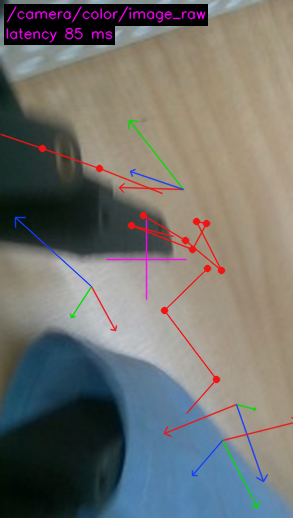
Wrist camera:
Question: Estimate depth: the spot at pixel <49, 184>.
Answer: 6.8 cm

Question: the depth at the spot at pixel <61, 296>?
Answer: 14.7 cm

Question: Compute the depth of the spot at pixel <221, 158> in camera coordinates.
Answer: 17.7 cm

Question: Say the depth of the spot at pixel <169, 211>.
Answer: 16.6 cm

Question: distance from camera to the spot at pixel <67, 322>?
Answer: 14.7 cm

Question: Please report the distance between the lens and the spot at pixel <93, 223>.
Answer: 7.4 cm

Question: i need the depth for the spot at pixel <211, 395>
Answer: 16.6 cm

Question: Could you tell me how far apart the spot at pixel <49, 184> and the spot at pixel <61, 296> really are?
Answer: 8.4 cm

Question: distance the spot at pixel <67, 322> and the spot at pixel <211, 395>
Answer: 6.3 cm

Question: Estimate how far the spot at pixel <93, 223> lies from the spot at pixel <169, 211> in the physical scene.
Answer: 9.3 cm

